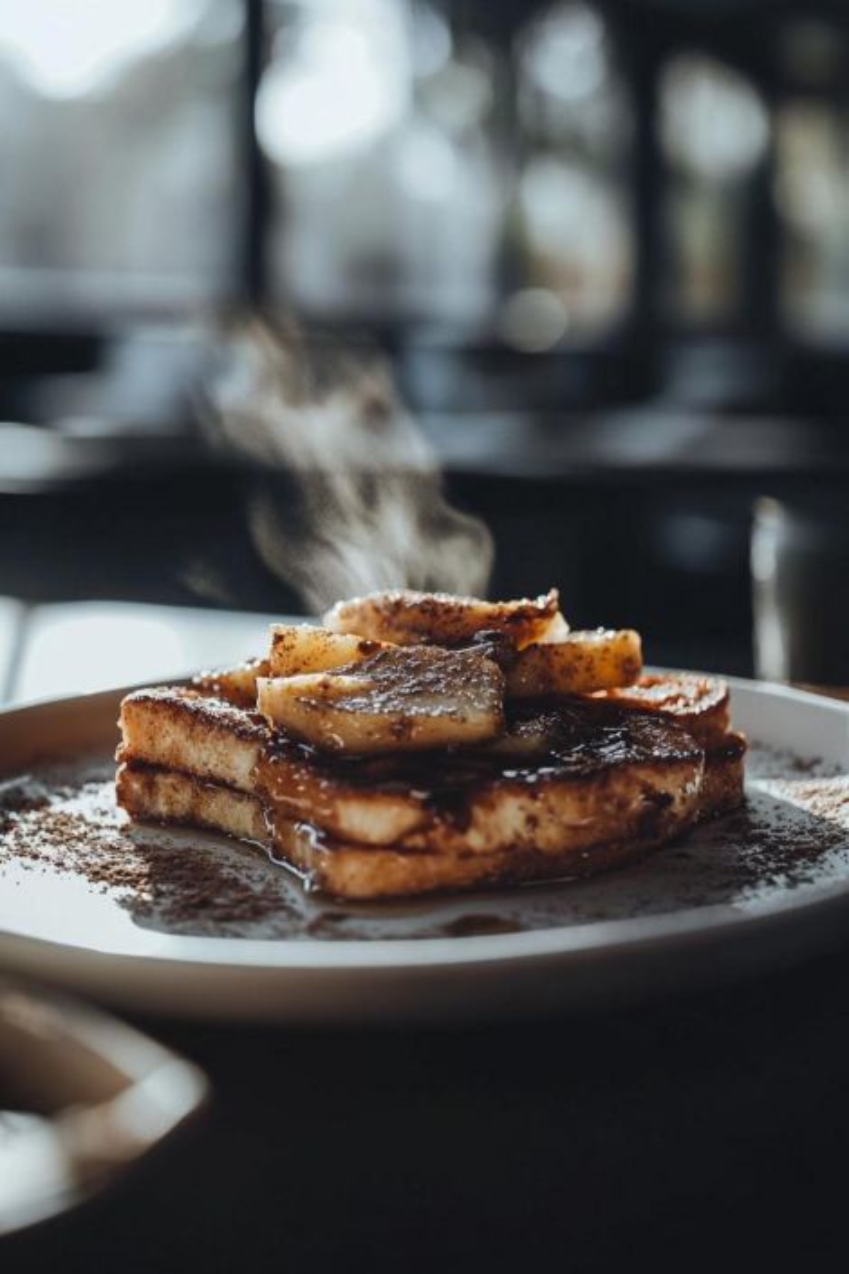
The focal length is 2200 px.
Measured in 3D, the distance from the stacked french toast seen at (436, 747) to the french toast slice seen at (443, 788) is 1.4 cm.
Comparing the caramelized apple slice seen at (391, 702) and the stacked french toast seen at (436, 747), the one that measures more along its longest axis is the stacked french toast.
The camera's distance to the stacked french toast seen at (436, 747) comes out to 47.1 cm.
